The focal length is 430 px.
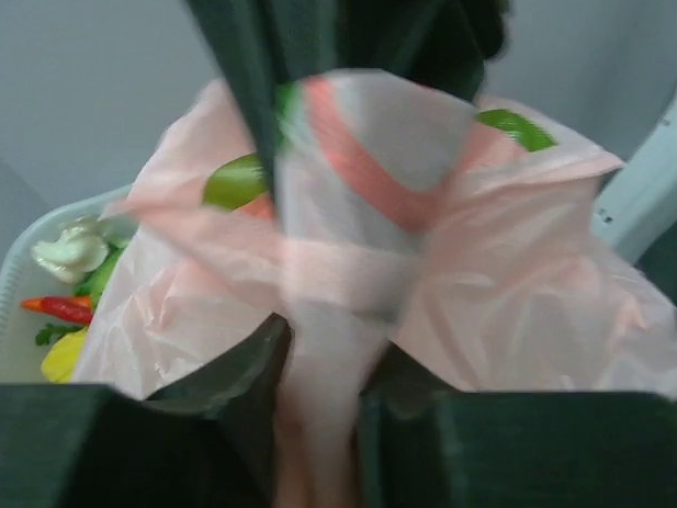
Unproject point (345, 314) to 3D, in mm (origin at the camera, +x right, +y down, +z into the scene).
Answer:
(1, 12, 82)

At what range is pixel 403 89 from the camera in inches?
3.27

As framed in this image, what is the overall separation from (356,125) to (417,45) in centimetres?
2.9

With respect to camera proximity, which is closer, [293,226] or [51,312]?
[293,226]

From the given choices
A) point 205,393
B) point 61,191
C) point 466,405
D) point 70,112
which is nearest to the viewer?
point 466,405

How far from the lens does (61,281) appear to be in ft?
2.101

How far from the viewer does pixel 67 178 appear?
0.728 metres

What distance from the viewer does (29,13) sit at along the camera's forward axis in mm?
528

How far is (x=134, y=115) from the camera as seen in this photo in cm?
64.0

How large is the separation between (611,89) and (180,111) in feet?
2.082

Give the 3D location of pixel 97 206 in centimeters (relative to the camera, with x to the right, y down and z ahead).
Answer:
(-38.0, -7.4, 67.6)

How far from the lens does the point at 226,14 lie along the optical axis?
8.6cm

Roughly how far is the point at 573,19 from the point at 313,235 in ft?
2.057

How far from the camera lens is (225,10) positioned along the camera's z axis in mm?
86

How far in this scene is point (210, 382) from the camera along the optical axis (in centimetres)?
8.1

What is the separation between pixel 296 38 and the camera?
79mm

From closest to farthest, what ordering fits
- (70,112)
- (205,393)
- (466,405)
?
(466,405)
(205,393)
(70,112)

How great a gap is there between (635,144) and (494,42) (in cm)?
75.4

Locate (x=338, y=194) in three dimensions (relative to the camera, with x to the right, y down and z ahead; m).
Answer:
(0.000, -0.011, 0.078)

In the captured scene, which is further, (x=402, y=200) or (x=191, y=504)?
(x=402, y=200)

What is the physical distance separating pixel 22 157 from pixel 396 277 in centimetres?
81.9

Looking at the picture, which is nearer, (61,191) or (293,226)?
(293,226)

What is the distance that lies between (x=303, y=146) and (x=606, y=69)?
2.256ft
